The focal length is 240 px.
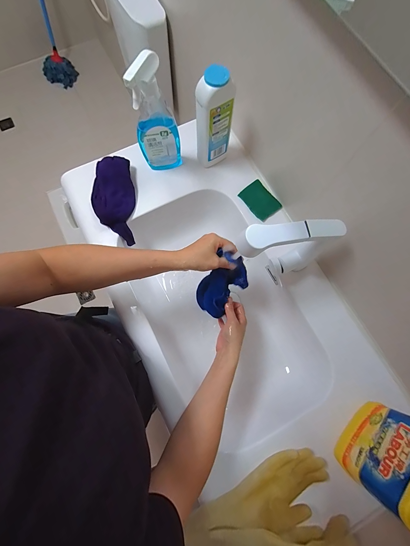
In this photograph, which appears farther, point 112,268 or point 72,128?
point 72,128

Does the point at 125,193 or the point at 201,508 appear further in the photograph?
the point at 125,193

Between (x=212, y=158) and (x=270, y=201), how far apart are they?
18.7 cm

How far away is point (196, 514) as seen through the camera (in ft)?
1.54

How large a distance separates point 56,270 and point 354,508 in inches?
28.02

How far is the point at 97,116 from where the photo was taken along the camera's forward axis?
1.91m

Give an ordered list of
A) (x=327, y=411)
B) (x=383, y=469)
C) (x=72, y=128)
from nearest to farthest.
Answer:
(x=383, y=469)
(x=327, y=411)
(x=72, y=128)

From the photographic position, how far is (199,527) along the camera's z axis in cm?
45.7

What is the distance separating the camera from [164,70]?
32.72 inches

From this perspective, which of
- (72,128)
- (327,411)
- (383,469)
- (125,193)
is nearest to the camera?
(383,469)

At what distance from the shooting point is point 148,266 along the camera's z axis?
425mm

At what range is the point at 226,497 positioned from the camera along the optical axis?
1.540ft

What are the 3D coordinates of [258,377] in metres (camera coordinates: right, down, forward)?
(0.142, 0.276, 0.636)

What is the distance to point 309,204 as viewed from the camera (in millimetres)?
597

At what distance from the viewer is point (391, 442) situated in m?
0.39

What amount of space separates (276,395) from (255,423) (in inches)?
3.24

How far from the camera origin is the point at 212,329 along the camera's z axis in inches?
26.37

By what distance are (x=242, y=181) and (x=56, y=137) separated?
1.95 m

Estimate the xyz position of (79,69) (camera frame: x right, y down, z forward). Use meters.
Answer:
(-0.919, -1.491, 1.767)

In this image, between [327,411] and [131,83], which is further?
[327,411]

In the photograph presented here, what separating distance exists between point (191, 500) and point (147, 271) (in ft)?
1.17

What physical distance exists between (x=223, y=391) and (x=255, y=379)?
8.32 inches

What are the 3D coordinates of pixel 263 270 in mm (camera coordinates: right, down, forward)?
(160, -6, 664)
